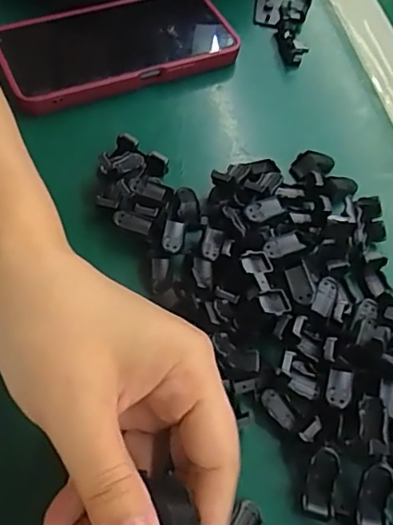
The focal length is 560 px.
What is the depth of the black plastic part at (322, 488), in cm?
24.3
